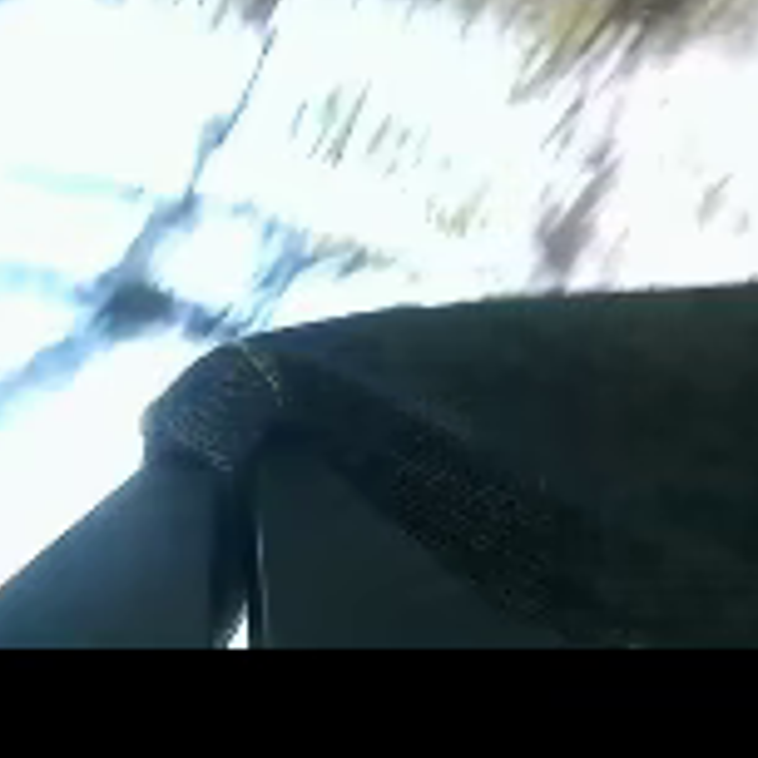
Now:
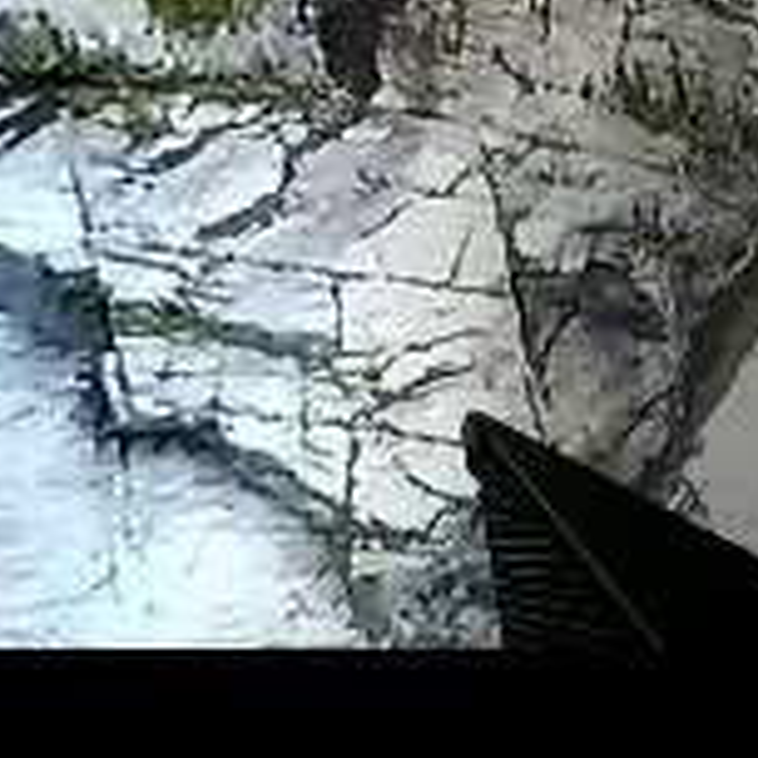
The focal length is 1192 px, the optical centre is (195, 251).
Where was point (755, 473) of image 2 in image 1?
out of view
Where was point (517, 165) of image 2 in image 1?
out of view
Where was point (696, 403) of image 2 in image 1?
out of view
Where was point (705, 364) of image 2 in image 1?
out of view
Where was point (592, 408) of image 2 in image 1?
out of view
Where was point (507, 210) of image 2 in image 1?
out of view
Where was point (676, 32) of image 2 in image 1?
out of view
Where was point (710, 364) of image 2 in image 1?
out of view
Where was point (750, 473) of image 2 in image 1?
out of view
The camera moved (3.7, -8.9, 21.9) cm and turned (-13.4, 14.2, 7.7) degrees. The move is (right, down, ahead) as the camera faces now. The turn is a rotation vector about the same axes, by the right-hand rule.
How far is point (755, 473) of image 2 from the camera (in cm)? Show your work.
Same point in image 1: out of view, so can't triangulate
Estimated depth ≈ 35.5 cm
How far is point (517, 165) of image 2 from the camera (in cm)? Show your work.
Same point in image 1: out of view, so can't triangulate
Estimated depth ≈ 33.4 cm
